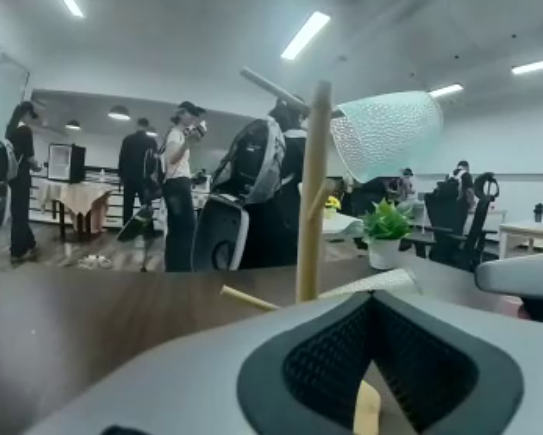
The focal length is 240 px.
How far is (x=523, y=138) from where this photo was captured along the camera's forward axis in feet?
8.096

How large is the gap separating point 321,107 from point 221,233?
1.143m

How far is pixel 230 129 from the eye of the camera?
16.085ft

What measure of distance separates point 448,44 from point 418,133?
4115 mm

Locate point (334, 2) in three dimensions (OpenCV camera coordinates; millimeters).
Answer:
(619, -2985, 2426)

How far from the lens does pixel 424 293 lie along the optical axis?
0.486m

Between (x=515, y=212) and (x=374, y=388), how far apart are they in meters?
4.966

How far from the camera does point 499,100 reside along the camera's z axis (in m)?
2.753

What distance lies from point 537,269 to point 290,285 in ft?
1.775

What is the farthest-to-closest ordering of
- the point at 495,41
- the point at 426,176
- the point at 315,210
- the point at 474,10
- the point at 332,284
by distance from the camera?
the point at 426,176
the point at 495,41
the point at 474,10
the point at 332,284
the point at 315,210

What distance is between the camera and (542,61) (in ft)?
3.901

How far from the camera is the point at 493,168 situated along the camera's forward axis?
10.257 ft

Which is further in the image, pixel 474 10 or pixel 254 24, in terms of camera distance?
pixel 254 24

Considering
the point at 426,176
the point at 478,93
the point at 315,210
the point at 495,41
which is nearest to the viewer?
the point at 315,210

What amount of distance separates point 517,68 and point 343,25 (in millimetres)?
2739

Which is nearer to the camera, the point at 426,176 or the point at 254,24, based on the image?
the point at 254,24

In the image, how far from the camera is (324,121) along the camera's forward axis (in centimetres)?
19.1

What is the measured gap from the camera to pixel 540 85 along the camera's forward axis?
1.926 metres

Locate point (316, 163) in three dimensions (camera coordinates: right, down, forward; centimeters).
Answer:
(3.7, -4.6, 19.8)

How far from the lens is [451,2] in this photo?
1552mm

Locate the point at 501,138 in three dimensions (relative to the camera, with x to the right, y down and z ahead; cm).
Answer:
(428.6, -143.2, 287.6)

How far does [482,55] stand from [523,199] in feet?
9.196

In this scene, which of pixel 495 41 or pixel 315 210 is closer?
pixel 315 210
